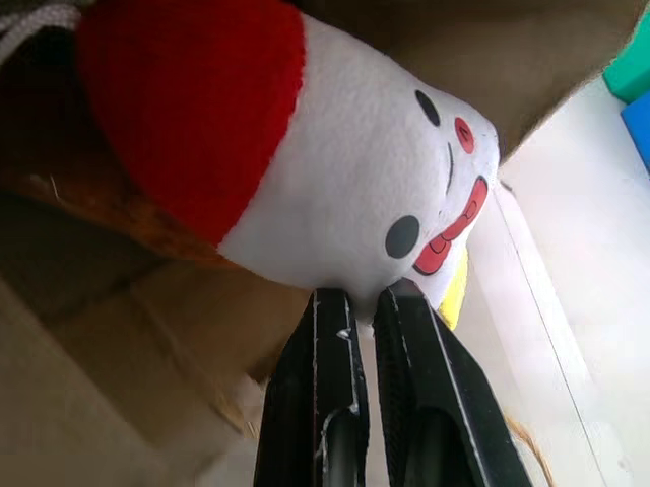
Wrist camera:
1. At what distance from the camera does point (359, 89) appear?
~7.4 centimeters
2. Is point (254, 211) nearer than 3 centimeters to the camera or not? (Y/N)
N
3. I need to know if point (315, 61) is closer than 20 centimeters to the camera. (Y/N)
Y
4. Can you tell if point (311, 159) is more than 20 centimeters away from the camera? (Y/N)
N
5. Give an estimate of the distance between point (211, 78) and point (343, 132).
~2.5 centimeters
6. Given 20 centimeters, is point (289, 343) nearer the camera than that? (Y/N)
Y
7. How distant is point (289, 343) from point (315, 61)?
~5.0 centimeters
